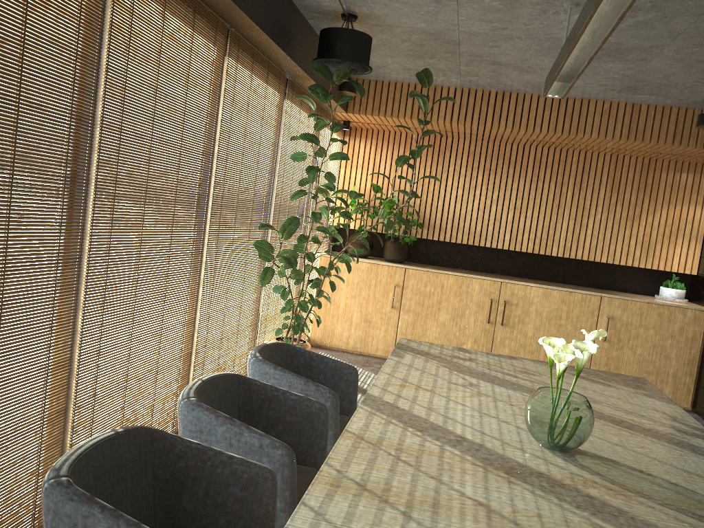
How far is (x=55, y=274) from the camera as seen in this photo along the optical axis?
9.56 feet

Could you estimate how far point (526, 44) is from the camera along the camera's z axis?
530 cm

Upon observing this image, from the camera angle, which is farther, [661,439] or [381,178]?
[381,178]

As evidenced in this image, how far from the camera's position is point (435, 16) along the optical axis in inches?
192

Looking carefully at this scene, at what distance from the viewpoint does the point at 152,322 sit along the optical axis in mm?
3926

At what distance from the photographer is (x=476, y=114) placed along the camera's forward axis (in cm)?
720

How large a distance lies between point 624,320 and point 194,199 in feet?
18.5

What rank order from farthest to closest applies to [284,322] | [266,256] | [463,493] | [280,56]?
[284,322] → [266,256] → [280,56] → [463,493]

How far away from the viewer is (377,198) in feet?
27.6

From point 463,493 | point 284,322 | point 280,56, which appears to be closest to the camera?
point 463,493

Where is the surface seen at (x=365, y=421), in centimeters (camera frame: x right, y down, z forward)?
(6, 70, 272)

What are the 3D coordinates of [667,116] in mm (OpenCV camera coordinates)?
(3537, -1651, 6826)

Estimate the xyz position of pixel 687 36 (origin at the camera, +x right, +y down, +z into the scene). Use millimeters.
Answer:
(2544, -1721, 4619)

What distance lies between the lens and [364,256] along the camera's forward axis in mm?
8303

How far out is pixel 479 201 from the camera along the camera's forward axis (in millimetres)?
8559

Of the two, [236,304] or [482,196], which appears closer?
[236,304]

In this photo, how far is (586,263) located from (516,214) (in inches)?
46.5

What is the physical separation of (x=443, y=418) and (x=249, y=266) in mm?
3079

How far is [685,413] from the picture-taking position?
3.59m

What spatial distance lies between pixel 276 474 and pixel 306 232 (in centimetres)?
496

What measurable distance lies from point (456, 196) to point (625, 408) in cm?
538

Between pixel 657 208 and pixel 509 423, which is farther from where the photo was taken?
pixel 657 208

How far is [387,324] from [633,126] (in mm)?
3786
